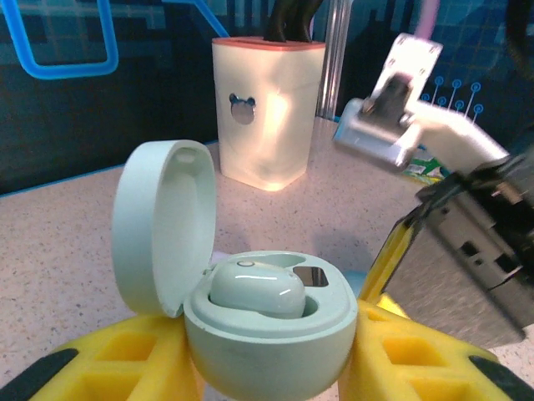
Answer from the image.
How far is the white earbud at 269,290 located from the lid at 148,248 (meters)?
0.025 m
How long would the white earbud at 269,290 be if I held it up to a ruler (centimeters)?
2.0 cm
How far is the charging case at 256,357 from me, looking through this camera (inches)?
2.3 in
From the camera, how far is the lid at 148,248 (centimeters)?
5.7 cm
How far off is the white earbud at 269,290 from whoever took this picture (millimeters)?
65 mm
